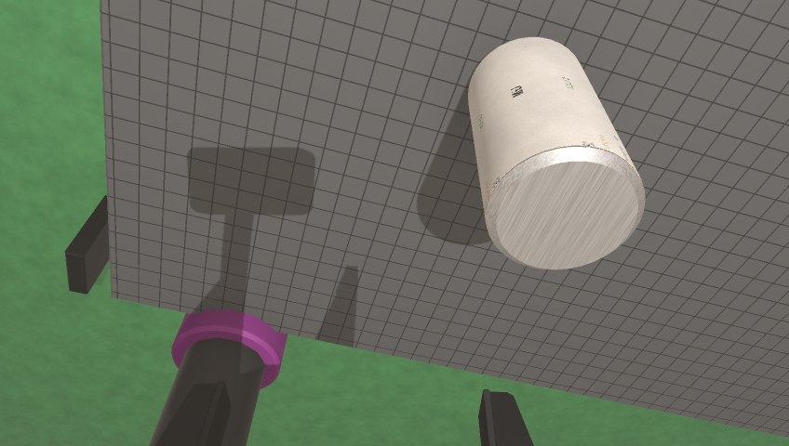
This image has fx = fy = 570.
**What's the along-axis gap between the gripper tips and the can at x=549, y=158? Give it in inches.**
4.3 inches

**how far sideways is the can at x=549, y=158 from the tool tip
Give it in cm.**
6.7 centimeters right

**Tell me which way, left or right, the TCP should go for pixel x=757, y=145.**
right

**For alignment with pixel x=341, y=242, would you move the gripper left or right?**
left

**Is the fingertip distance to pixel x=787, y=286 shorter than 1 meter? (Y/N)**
Y

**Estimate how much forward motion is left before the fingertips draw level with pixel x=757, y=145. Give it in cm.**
23.0 centimeters

